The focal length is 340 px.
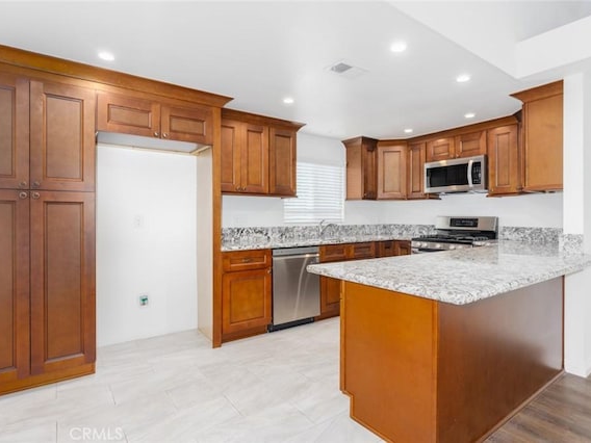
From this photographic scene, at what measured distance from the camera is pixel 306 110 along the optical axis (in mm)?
3642

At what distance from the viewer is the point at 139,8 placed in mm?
1882

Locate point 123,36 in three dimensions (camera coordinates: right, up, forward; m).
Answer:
(-1.09, 1.16, 2.15)

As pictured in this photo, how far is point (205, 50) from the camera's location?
2.33 m

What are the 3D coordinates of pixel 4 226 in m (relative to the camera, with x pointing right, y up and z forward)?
(-1.99, -0.03, 2.34)

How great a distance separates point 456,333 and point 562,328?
5.45 feet

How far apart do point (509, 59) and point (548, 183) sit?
3.55ft

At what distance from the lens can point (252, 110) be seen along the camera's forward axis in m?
3.65

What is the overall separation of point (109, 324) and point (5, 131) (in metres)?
1.88

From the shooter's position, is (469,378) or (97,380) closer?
(469,378)

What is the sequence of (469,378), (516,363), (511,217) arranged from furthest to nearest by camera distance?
(511,217), (516,363), (469,378)

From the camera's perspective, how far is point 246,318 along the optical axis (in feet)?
11.3

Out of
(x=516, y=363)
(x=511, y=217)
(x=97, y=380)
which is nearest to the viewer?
(x=516, y=363)

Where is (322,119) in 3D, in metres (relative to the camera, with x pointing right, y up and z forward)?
(0.31, 1.19, 3.95)

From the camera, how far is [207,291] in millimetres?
3414

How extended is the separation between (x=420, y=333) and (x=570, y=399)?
60.5 inches

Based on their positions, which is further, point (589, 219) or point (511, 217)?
point (511, 217)

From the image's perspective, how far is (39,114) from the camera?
2.43 metres

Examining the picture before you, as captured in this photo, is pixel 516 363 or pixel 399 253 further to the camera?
pixel 399 253

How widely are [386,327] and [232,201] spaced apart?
2681 millimetres

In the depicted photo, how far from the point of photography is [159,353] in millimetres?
3090

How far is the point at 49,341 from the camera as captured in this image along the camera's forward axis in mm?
2486

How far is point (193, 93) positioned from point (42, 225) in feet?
5.22
